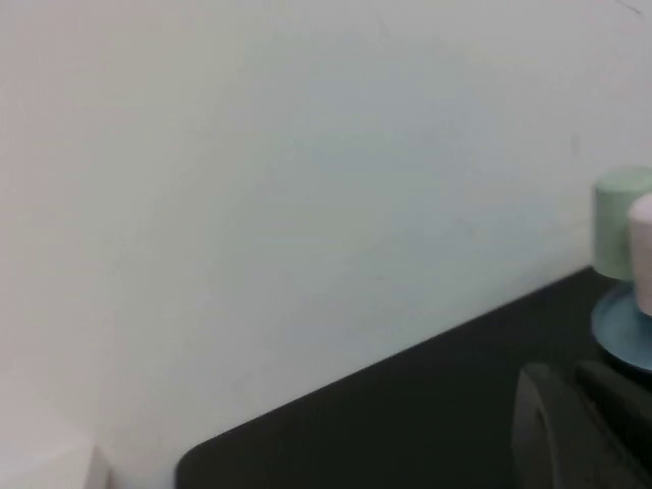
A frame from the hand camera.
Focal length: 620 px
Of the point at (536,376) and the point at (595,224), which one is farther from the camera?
Probably the point at (595,224).

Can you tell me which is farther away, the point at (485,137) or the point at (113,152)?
My answer is the point at (485,137).

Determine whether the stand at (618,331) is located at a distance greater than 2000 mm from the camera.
no

